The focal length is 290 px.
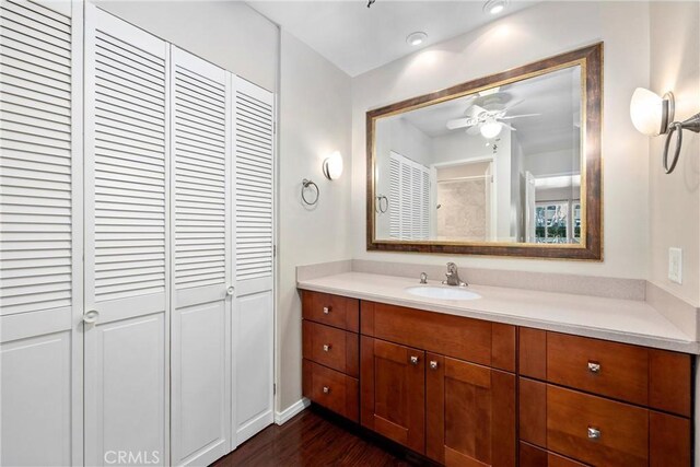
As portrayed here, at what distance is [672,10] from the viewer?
120cm

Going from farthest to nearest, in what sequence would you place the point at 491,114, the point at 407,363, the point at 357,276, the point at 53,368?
the point at 357,276
the point at 491,114
the point at 407,363
the point at 53,368

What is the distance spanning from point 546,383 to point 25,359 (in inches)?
77.5

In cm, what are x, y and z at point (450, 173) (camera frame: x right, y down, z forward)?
(72, -43, 211)

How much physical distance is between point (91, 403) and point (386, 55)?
8.71 feet

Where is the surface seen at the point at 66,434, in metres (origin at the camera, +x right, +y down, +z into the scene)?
(-1.09, 0.77, 1.13)

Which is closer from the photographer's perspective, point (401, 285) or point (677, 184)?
point (677, 184)

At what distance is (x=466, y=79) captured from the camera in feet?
6.51

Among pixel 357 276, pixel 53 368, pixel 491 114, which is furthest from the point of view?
pixel 357 276

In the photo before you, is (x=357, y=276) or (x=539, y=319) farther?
(x=357, y=276)

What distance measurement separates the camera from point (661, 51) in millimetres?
1314

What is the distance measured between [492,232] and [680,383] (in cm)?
107

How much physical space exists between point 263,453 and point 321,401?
44 cm

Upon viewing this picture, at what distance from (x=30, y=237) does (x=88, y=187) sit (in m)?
0.25

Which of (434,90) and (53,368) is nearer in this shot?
(53,368)

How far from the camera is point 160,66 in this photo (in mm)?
1394

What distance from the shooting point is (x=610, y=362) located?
1091 millimetres

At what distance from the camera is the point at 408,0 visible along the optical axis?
5.66 feet

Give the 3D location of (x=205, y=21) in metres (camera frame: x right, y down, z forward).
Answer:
(-0.77, -1.13, 1.57)

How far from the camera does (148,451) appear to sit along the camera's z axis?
1.36 meters

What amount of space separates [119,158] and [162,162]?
0.17 meters

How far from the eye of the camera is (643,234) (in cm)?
147

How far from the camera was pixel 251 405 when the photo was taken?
1797mm
